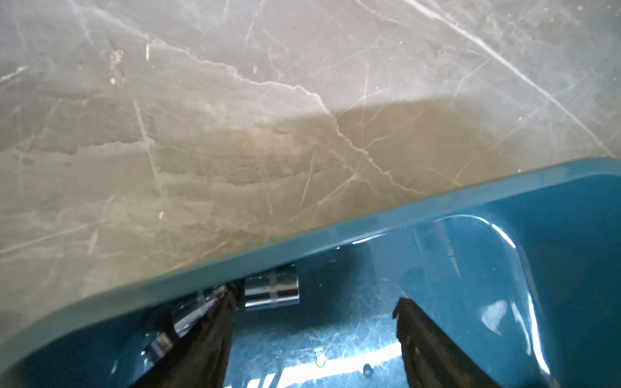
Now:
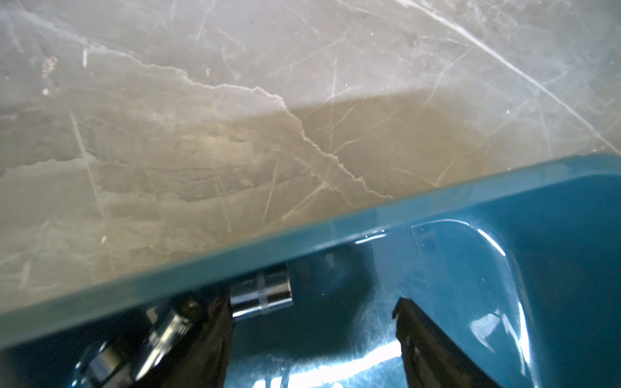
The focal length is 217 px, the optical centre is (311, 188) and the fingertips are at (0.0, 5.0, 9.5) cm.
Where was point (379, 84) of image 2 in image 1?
[406, 88]
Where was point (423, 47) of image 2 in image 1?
[446, 57]
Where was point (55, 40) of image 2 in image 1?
[121, 35]
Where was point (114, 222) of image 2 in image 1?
[171, 200]
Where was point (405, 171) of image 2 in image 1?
[427, 168]
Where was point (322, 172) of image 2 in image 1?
[354, 165]
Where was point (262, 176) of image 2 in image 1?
[301, 165]
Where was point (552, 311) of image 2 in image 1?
[556, 298]
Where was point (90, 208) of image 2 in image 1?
[150, 186]
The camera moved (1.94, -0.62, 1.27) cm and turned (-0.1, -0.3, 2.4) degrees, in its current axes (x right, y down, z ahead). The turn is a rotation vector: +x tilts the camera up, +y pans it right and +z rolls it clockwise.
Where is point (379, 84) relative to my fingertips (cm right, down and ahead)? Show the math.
Same point in image 1: (406, 88)
Lens distortion: small
With the camera's turn undone = (406, 88) rotated by (0.1, 0.3, -2.4) degrees = (403, 83)
Disparity in x = 403 - 379 = 24 px
Pixels from centre = 403 - 311 = 92 px
Depth = (focal length × move right - pixels from centre × move ahead) / disparity = (217 × 1.94 - 92 × 1.27) / 24 = (420.98 - 116.84) / 24 = 304.14 / 24 = 12.7 cm
Right of the camera ≈ 3.9 cm
Down from the camera ≈ -5.7 cm
Offset = (right, down, depth) - fingertips = (3.9, -5.7, 12.7) - (0.0, 5.0, 9.5) = (3.9, -10.7, 3.2) cm
Between the fingers? no
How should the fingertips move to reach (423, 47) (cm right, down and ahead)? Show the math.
Same point in image 1: (446, 57)
Lens distortion: small
With the camera's turn undone = (446, 57) rotated by (0.1, 0.3, -2.4) degrees = (442, 50)
Disparity in x = 442 - 423 = 19 px
Pixels from centre = 442 - 311 = 131 px
Depth = (focal length × move right - pixels from centre × move ahead) / disparity = (217 × 1.94 - 131 × 1.27) / 19 = (420.98 - 166.37) / 19 = 254.61 / 19 = 13.4 cm
Right of the camera ≈ 6.9 cm
Down from the camera ≈ -8.1 cm
Offset = (right, down, depth) - fingertips = (6.9, -8.1, 13.4) - (0.0, 5.0, 9.5) = (6.9, -13.1, 3.9) cm
Between the fingers? no
